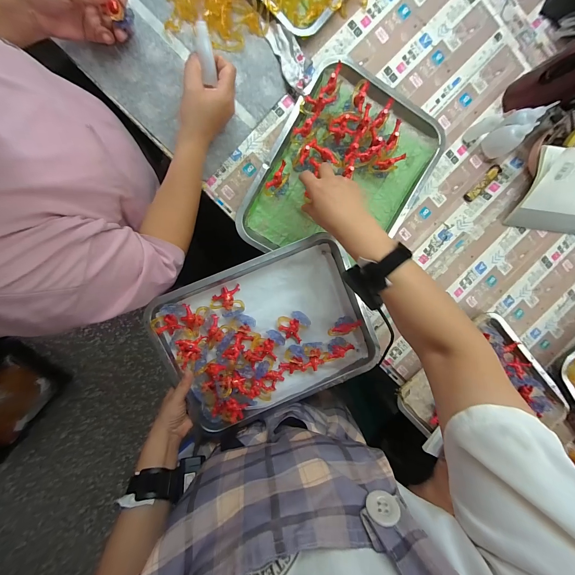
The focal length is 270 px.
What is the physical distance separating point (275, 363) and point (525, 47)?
0.737 metres

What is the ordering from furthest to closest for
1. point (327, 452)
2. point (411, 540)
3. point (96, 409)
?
point (96, 409) → point (327, 452) → point (411, 540)

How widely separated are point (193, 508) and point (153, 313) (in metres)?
0.282

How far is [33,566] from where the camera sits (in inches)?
49.03

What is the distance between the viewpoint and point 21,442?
43.86 inches

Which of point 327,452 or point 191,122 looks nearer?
point 327,452

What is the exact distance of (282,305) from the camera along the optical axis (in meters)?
0.491

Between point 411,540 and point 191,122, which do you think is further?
point 191,122

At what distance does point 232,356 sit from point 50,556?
173.6 centimetres

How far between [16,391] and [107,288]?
1259mm

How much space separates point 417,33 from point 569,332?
2.128 feet

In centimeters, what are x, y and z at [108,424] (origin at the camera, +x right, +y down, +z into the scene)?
(-81.3, 62.1, 122.6)

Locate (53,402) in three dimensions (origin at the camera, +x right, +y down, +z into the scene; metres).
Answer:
(-1.000, 0.490, 1.157)

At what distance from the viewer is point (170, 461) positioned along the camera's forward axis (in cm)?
40.9

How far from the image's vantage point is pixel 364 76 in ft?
1.505

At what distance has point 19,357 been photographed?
3.580 ft

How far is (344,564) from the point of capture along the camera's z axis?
0.182m

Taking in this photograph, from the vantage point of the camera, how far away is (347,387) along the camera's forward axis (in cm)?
105.0

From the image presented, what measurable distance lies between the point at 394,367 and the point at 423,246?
0.242m

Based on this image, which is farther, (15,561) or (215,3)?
(15,561)

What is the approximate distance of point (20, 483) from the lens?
1181 millimetres

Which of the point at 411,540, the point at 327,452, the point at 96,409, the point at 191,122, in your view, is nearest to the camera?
the point at 411,540

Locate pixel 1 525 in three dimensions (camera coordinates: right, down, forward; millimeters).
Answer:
(-1252, 1043, 1184)
